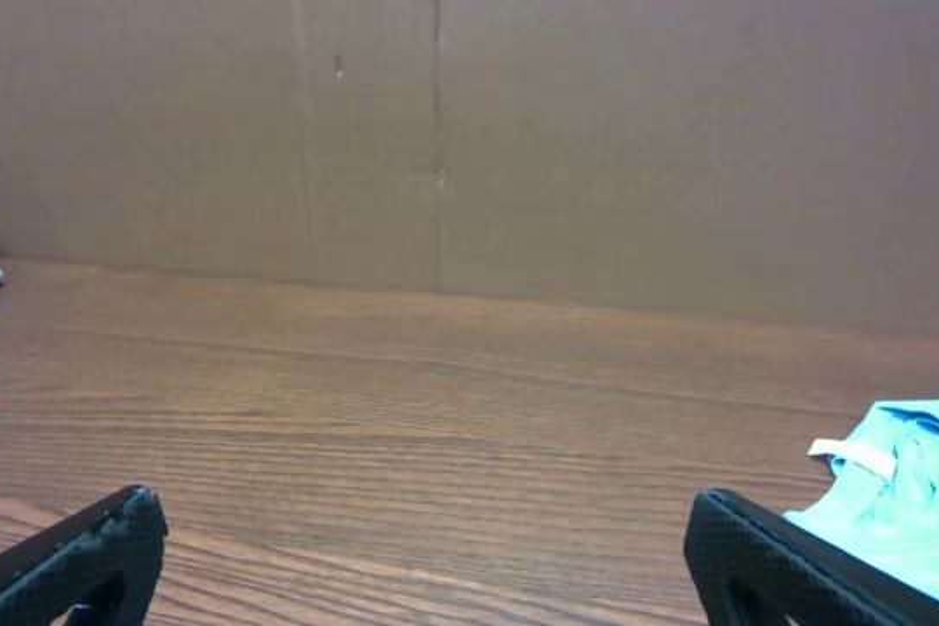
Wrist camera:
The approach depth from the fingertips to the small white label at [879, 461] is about 22.8 centimeters.
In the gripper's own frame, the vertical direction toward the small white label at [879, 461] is down.
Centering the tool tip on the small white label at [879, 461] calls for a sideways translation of 30.3 centimeters right.
